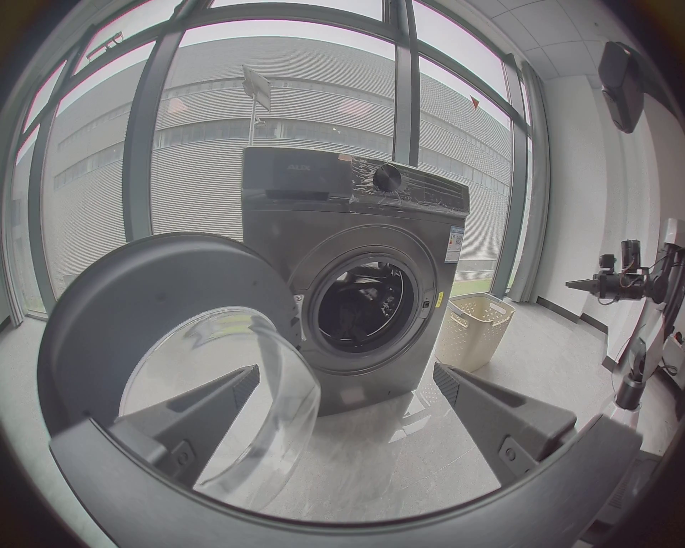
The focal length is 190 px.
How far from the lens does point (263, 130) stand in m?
0.756

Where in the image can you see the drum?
[361,303]

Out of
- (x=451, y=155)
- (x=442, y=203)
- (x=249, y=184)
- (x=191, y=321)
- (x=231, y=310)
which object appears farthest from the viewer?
(x=451, y=155)

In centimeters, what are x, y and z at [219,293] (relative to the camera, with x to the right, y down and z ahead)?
(-13.8, 2.3, 18.5)

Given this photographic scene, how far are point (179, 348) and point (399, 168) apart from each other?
1.584 ft

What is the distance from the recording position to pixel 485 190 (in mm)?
1241

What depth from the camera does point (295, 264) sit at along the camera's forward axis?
378 mm

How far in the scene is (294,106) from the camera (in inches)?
29.61

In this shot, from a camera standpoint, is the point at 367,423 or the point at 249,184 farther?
the point at 367,423

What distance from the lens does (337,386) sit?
543 mm

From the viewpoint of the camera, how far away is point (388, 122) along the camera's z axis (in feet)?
2.993

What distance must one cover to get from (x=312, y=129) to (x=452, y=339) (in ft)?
4.242

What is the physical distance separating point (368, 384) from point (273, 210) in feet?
1.978

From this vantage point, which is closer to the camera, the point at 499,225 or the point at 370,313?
the point at 370,313

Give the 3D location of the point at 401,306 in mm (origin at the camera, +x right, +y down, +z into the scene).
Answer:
(191, 105, 572)

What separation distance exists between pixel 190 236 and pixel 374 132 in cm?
114.4

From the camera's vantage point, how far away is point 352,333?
582mm

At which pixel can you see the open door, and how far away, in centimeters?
(178, 334), 13.6 centimeters

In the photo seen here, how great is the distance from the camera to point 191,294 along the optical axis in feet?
0.494
